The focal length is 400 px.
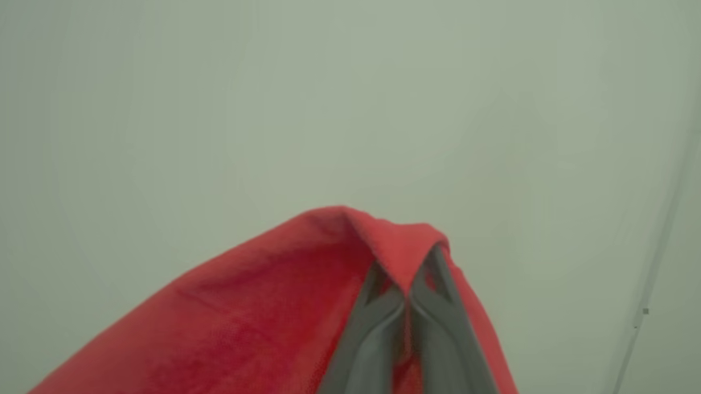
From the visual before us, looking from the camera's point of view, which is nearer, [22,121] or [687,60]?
[22,121]

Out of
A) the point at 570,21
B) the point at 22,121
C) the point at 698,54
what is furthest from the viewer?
the point at 698,54

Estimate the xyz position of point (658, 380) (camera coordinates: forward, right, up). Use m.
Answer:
(0.985, 0.820, -0.497)

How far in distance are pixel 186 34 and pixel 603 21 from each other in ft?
2.587

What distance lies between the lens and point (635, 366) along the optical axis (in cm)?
103.2

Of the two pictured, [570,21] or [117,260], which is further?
[570,21]

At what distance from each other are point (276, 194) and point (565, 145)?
0.615 metres

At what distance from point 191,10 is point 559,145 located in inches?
28.36

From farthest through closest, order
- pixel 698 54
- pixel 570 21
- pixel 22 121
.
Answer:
pixel 698 54 > pixel 570 21 > pixel 22 121

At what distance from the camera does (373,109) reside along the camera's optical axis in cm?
61.7

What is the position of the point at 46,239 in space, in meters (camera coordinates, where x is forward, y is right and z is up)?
(0.532, -0.375, -0.052)

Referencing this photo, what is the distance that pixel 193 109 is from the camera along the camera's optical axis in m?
0.547

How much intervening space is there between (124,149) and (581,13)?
2.741 feet

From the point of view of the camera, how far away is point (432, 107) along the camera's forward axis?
66.5cm

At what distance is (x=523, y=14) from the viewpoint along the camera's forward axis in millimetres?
691

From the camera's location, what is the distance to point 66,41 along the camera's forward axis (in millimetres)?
486

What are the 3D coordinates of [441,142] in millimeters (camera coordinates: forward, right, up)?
(703, 161, 94)

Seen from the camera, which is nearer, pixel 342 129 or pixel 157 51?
pixel 157 51

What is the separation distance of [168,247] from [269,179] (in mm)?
163

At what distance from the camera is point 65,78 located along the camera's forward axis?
495 mm

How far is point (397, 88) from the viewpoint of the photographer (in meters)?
0.621

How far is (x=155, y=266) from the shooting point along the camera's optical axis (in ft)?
1.928

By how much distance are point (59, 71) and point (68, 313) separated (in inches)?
12.14
